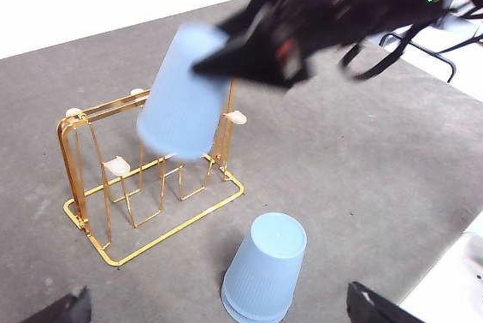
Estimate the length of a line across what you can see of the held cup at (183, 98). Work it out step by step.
True size ≈ 10.7 cm
Edges: (168, 154), (204, 24)
Size in the image = √((204 − 168)² + (154 − 24)²) = 135 px
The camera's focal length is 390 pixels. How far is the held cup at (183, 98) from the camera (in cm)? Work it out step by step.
Depth = focal length × true size / size in the image = 390 × 10.7 / 135 = 30.9 cm
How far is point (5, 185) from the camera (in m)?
0.547
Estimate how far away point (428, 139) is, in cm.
74.5
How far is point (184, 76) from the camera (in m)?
0.303
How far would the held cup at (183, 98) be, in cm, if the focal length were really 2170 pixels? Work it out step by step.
Depth = focal length × true size / size in the image = 2170 × 10.7 / 135 = 172.0 cm
